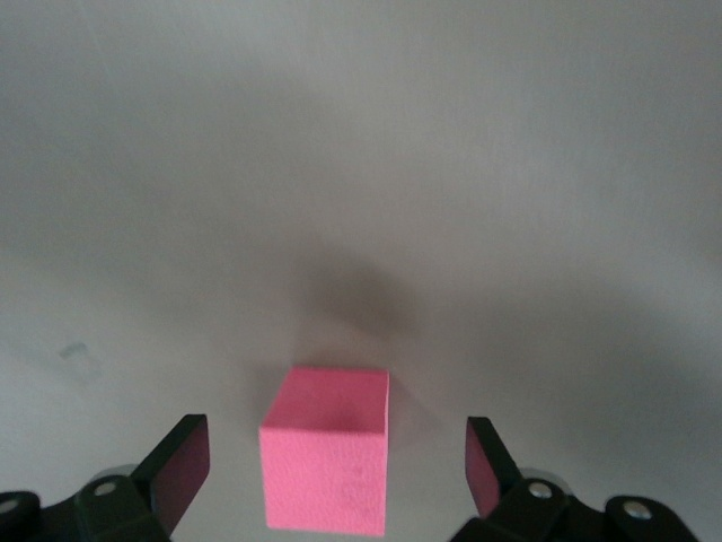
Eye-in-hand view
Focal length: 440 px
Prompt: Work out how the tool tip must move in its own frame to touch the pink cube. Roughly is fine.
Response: Left 1 cm; down 2 cm; forward 4 cm

